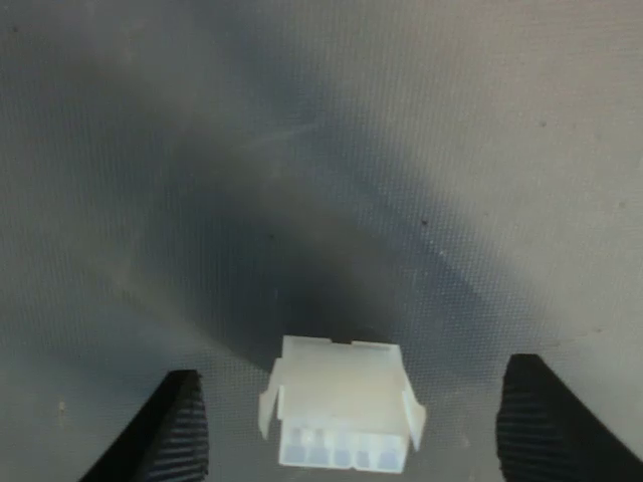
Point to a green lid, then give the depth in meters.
I can't tell, because I don't see any green lid.
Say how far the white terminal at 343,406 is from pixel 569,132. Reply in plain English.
The segment joining the white terminal at 343,406 and pixel 569,132 has a length of 0.062 m.
